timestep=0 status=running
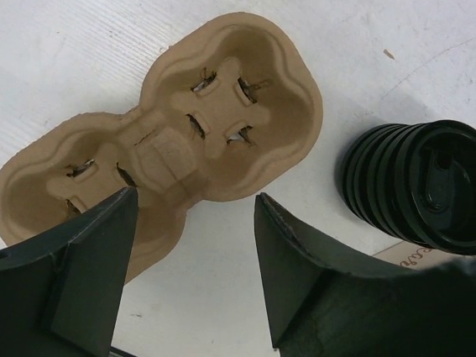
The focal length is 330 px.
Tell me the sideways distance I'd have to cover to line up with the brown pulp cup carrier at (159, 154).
24 millimetres left

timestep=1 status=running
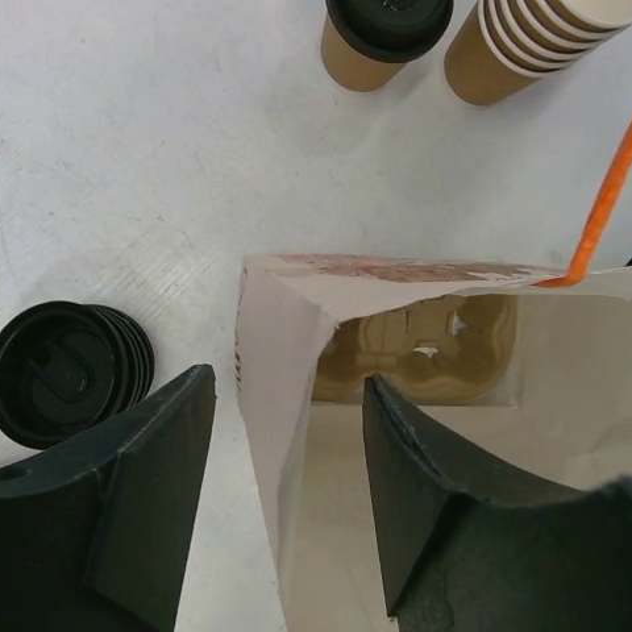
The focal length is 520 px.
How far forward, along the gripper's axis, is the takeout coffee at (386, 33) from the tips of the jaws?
277 millimetres

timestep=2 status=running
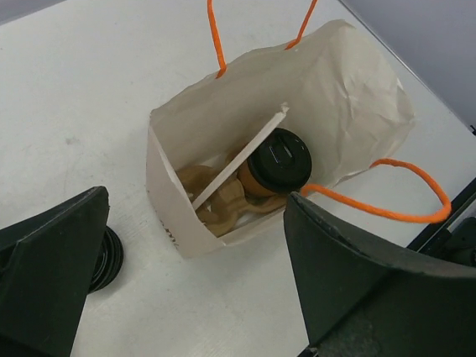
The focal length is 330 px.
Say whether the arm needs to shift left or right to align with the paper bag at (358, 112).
right

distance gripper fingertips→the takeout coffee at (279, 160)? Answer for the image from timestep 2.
285 millimetres

